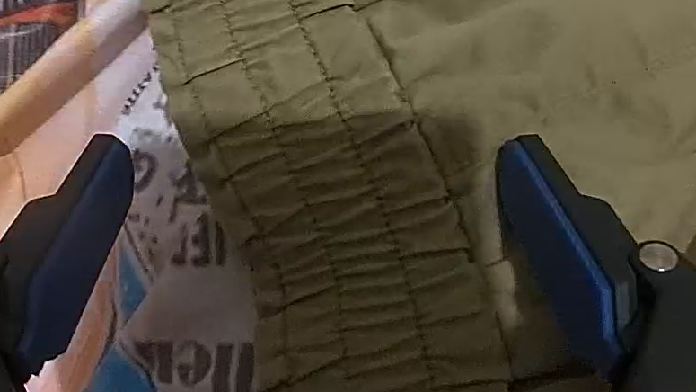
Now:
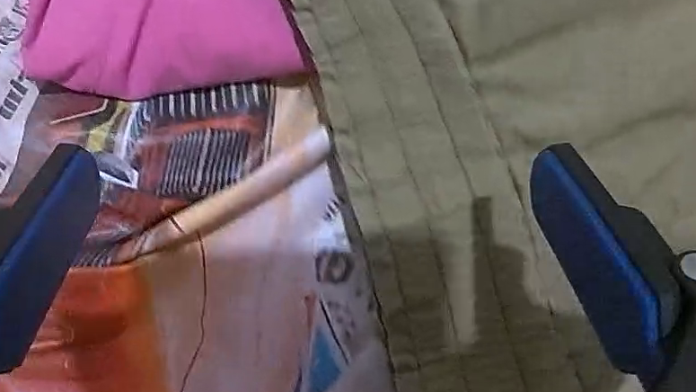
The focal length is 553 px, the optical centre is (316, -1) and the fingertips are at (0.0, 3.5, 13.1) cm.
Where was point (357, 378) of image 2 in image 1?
[157, 310]
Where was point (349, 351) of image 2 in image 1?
[155, 275]
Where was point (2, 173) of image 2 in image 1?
out of view
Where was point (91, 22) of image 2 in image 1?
out of view
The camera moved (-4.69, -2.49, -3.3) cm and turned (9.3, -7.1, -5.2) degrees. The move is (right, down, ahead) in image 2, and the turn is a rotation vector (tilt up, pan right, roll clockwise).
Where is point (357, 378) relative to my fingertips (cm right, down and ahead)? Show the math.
In image 1: (157, 310)
Lens distortion: too large to triangulate
Depth by eye ~ 14.6 cm
Right of the camera ~ 1.3 cm
Down from the camera ~ 12.1 cm
From the fingertips = (right, down, depth) - fingertips = (1.3, 12.1, 14.6) - (0.0, 3.5, 13.1) = (1.3, 8.6, 1.5) cm
Between the fingers? no
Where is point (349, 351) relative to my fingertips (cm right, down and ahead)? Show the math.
In image 1: (155, 275)
Lens distortion: too large to triangulate
Depth by eye ~ 15.9 cm
Right of the camera ~ 1.1 cm
Down from the camera ~ 11.9 cm
From the fingertips = (right, down, depth) - fingertips = (1.1, 11.9, 15.9) - (0.0, 3.5, 13.1) = (1.1, 8.4, 2.8) cm
Between the fingers? no
